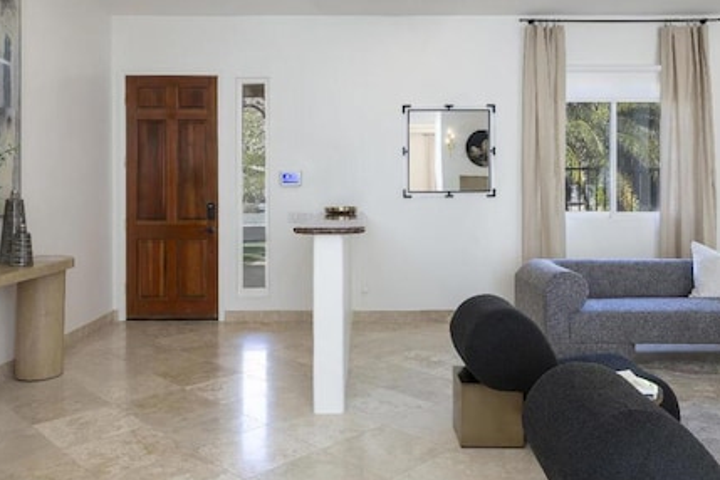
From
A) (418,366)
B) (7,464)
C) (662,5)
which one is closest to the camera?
(7,464)

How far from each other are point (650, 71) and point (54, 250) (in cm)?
567

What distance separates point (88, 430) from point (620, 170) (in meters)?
5.04

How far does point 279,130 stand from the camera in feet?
18.0

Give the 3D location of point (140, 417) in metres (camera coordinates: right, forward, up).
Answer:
(-1.24, 3.26, -0.99)

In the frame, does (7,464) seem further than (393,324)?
No

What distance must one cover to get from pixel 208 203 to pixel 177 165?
0.50 meters

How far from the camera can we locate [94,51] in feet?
16.5

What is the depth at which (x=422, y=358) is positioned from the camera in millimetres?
4367

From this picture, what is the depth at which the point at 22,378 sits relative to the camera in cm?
386

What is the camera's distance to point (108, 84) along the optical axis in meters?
5.35

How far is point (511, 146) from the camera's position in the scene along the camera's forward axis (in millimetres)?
5433

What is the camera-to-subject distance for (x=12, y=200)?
11.8 feet

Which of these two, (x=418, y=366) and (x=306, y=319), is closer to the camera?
(x=418, y=366)

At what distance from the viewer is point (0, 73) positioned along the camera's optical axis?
11.9 feet

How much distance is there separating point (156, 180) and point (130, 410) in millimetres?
2789

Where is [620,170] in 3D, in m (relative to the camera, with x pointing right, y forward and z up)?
(2.62, 5.50, 0.71)

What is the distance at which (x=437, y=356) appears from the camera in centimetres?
440

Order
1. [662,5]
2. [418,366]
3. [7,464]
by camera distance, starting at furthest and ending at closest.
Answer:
[662,5], [418,366], [7,464]

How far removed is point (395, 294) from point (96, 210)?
9.66 ft

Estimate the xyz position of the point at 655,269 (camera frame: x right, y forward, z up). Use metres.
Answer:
(2.37, 4.45, -0.23)

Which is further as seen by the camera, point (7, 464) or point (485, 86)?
point (485, 86)

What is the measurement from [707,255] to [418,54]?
3095mm
